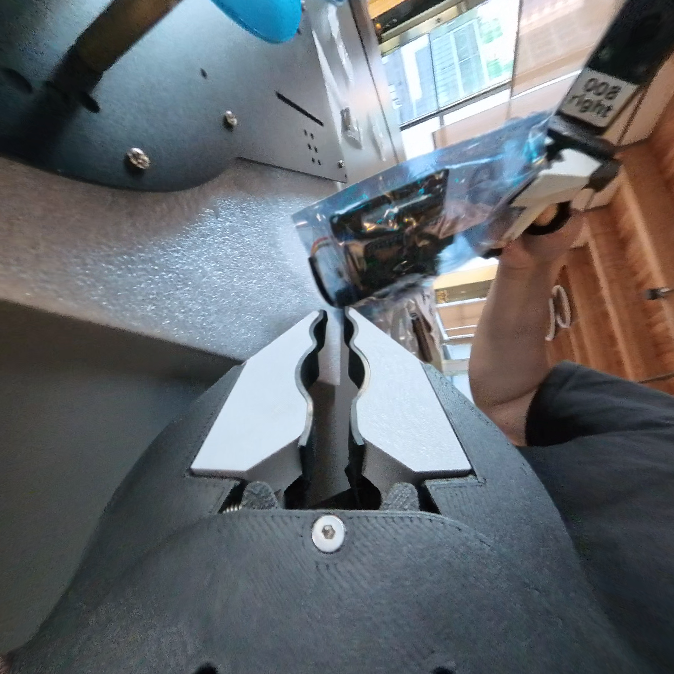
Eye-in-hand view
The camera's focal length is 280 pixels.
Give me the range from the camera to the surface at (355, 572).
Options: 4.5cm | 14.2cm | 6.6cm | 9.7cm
4.5cm
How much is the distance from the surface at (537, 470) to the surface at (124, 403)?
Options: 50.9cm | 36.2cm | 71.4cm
36.2cm
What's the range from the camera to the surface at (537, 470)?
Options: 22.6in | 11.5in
11.5in
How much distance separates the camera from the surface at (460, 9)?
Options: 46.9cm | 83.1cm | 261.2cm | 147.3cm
261.2cm
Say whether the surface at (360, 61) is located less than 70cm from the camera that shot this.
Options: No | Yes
Yes
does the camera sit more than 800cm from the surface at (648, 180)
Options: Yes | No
No
